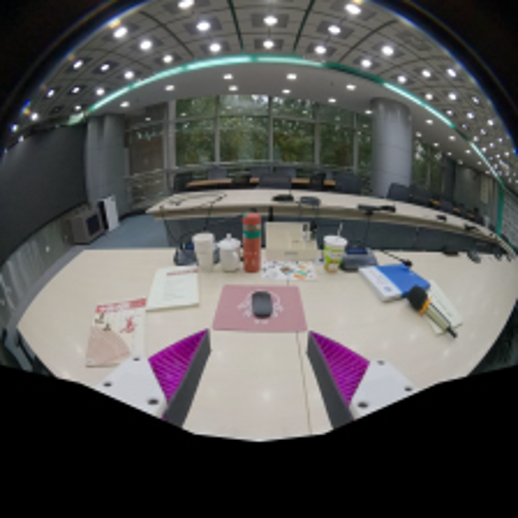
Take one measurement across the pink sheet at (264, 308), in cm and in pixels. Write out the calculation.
True size: about 25.3 cm
Edges: (218, 308), (301, 308)
Size in pixels = 301 - 218 = 83 px
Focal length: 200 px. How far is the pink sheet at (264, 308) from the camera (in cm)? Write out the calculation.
Distance from the camera = focal length * true size / size in pixels = 200 * 25.3 / 83 = 61.0 cm
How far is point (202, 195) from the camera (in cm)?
230.1
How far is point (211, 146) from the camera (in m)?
4.532
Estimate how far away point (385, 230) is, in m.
2.529
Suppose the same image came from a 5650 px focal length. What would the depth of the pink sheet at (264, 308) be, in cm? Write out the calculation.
Distance from the camera = focal length * true size / size in pixels = 5650 * 25.3 / 83 = 1722.2 cm
